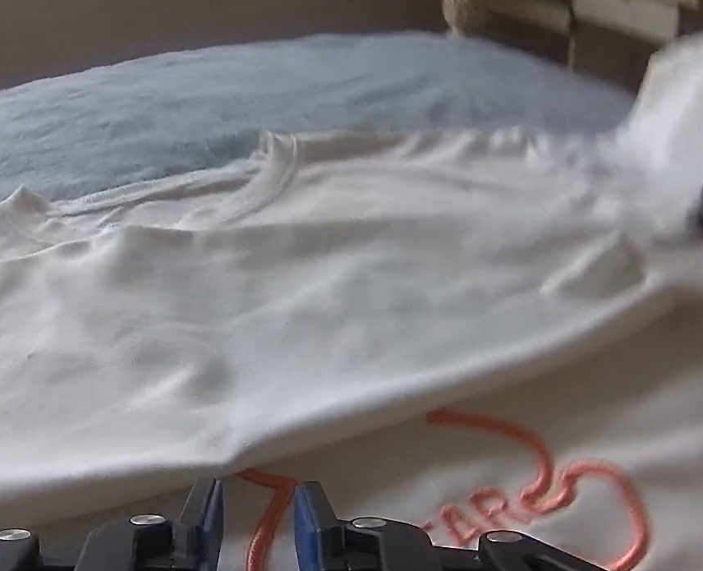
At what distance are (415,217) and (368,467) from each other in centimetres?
18.5

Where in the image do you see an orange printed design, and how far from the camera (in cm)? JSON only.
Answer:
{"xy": [575, 515], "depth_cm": 17.7}

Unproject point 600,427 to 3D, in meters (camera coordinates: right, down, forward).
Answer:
(0.094, 0.050, 0.211)

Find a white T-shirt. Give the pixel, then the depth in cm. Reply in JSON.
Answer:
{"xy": [172, 320], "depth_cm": 25.1}

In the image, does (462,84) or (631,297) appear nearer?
(631,297)

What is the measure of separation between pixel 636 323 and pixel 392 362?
125 millimetres

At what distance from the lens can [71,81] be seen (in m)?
0.636

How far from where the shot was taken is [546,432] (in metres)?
0.208

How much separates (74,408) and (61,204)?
0.635 feet

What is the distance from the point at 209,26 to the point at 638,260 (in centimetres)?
129.5

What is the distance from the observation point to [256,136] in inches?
17.97

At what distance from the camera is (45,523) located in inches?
6.28

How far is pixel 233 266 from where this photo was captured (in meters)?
0.289

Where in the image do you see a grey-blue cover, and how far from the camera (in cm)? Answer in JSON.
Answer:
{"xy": [108, 112], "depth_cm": 51.4}

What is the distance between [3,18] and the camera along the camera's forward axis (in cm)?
109.8

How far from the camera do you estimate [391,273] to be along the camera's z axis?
0.959 ft

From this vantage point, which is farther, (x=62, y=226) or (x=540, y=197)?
(x=540, y=197)

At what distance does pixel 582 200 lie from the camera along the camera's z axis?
0.383m

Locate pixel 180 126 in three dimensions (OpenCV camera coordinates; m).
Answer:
(-0.135, -0.132, 0.477)

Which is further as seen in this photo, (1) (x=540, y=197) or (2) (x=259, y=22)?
(2) (x=259, y=22)
